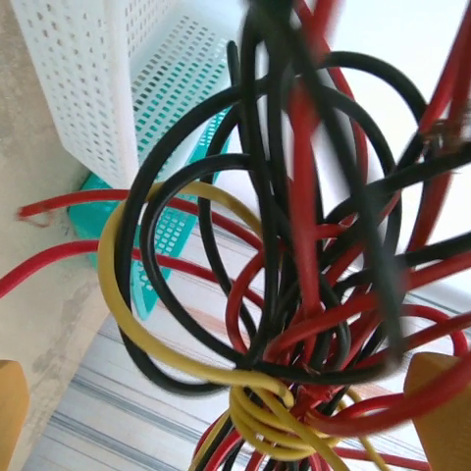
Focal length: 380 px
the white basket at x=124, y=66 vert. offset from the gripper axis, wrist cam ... up 6.3 cm
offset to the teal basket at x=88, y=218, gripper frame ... left 13.5 cm, down 9.9 cm, forward 31.7 cm
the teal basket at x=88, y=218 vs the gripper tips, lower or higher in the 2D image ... higher
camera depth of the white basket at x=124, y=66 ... 20.0 cm
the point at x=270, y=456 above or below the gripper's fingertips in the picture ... below
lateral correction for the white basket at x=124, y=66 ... left
